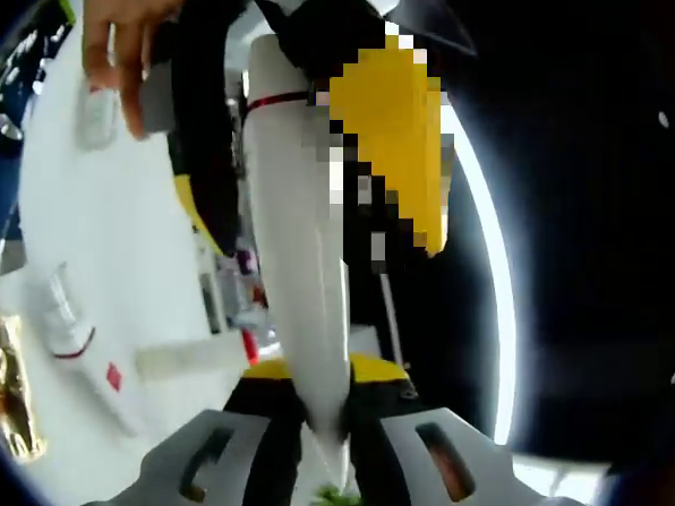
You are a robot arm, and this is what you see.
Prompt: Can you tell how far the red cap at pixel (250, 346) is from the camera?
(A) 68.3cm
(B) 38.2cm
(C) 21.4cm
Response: (C) 21.4cm

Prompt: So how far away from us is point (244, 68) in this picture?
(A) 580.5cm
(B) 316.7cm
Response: (B) 316.7cm

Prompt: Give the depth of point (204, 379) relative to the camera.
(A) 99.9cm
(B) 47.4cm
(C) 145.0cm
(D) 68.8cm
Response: (B) 47.4cm

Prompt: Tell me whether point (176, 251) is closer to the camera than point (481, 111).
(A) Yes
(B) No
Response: (A) Yes

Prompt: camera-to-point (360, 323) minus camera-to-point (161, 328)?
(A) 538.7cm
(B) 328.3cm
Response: (B) 328.3cm

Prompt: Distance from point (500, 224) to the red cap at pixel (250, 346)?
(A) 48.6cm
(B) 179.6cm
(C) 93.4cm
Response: (B) 179.6cm

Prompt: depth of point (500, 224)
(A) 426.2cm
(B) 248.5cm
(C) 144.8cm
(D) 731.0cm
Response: (C) 144.8cm

